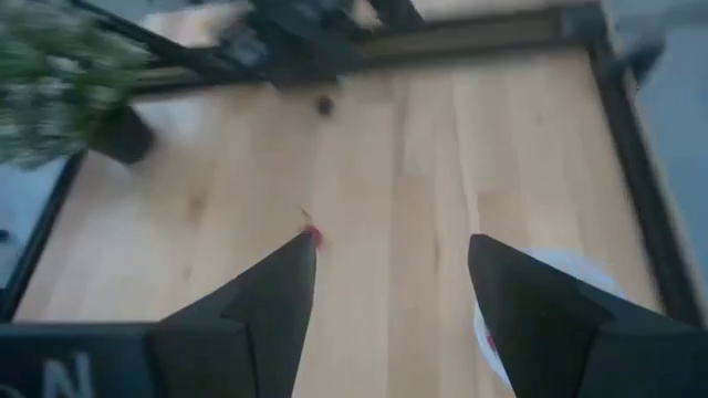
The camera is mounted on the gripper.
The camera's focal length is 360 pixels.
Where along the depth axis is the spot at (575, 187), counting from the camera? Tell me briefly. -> The spot at (575, 187) appears at a camera distance of 0.364 metres.
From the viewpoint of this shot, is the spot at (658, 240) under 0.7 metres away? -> Yes
